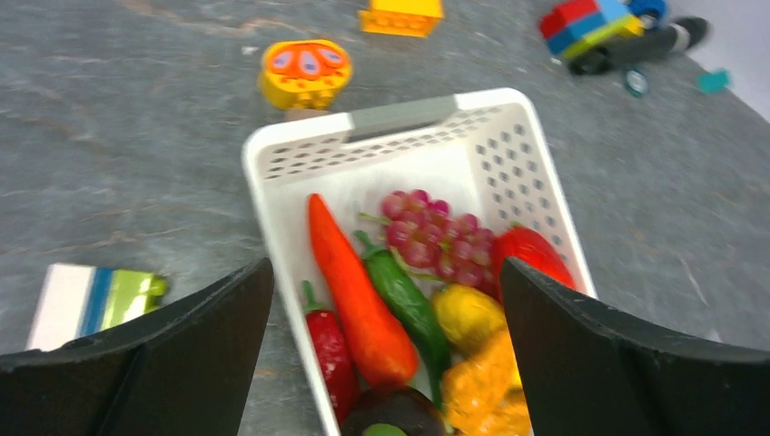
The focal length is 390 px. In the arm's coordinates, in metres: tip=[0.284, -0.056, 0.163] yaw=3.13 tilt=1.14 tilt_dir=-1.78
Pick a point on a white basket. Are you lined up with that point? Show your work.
White basket: pixel (456, 145)
Where the gripper would land if it went straight down: (306, 285)
Gap right in the image ≈ 0.129 m
Gap up in the image ≈ 0.126 m
Image right, in the arm's axes = (cos(yaw), sin(yaw)) = (cos(3.13), sin(3.13)) = (-1.000, 0.012)
Image up, in the arm's axes = (-sin(yaw), cos(yaw)) = (-0.012, -1.000)
Move = gap right × image right + gap up × image up = 0.129 × (-1.000, 0.012) + 0.126 × (-0.012, -1.000) = (-0.131, -0.124) m
Goal = tip + move = (0.284, -0.056) + (-0.131, -0.124) = (0.153, -0.180) m
Length of the move = √((-0.131)² + (-0.124)²) = 0.180 m
Lined up (within 0.02 m)? 0.180 ≥ 0.02, so no
